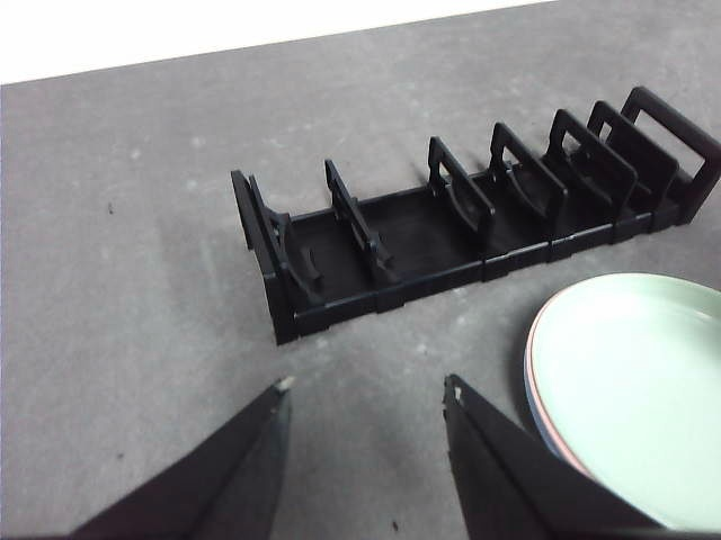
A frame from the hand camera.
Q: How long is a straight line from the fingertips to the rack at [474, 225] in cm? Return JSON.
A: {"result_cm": 31.8}
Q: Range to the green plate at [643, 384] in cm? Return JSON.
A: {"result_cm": 37.0}
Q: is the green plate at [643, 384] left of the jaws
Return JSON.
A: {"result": false}
